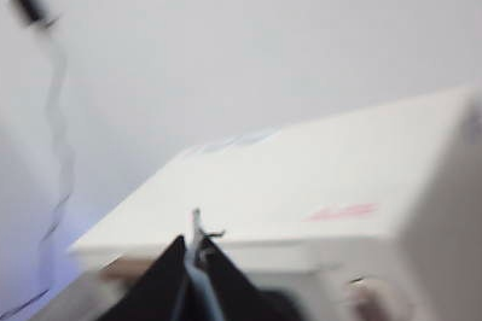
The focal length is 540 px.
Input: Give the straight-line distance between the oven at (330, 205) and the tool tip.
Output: 25.1 centimeters.
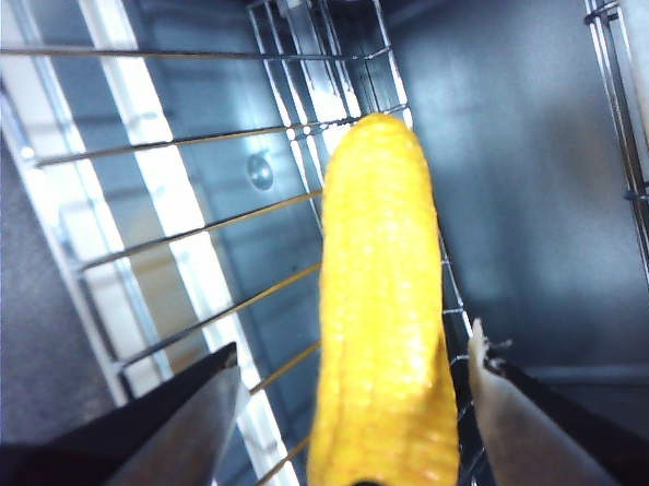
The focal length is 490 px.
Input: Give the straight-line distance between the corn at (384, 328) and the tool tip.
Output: 1.1 centimeters.
